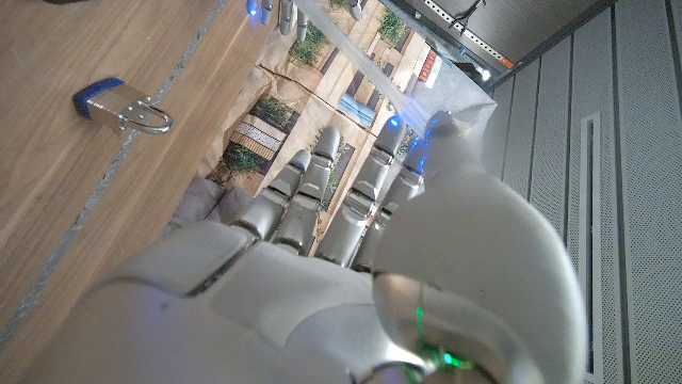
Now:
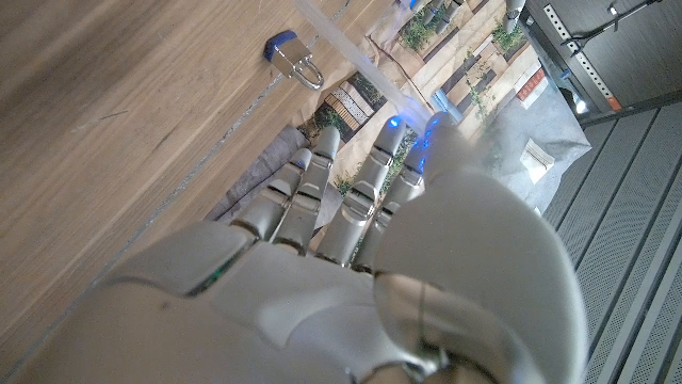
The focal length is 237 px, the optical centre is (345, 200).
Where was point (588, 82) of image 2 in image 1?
[482, 52]
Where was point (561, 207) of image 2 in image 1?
[498, 165]
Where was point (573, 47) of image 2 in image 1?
[459, 27]
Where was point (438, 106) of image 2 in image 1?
[349, 109]
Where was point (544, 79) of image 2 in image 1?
[437, 58]
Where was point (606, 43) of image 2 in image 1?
[482, 16]
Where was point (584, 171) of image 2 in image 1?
[505, 126]
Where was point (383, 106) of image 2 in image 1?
[294, 126]
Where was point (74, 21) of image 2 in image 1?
out of view
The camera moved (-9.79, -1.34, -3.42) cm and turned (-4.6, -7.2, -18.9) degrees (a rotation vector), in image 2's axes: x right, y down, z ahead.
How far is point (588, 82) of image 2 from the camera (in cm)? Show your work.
In image 1: (482, 52)
Lens distortion: small, but non-square pixels can throw off triangulation
Depth ≈ 172.7 cm
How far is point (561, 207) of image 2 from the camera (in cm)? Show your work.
In image 1: (498, 165)
Lens distortion: small
Corrected for the turn = (498, 165) rotated by (4.6, 7.2, 18.9) degrees = (552, 204)
Disparity in x = 552 − 561 = -9 px, too small to triangulate
Depth ≈ 164.9 cm
